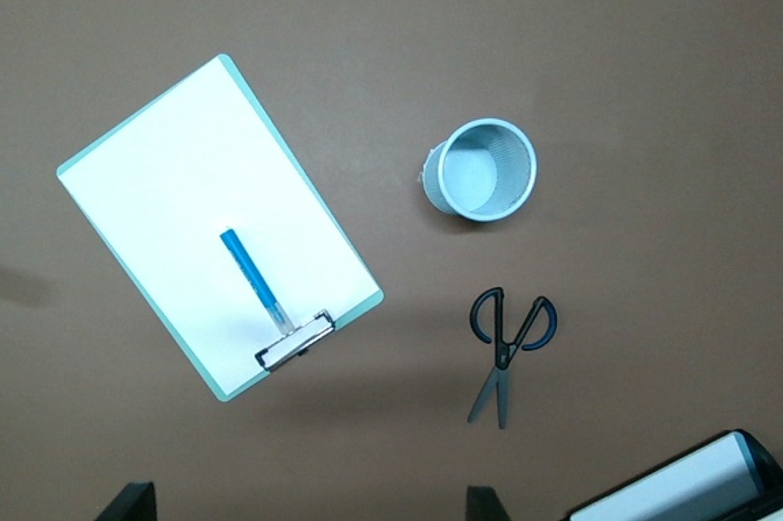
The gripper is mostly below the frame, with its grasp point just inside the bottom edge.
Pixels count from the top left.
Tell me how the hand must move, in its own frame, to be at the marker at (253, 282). left 8.9 cm, up 4.1 cm, forward 41.0 cm
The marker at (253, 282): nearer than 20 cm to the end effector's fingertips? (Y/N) N
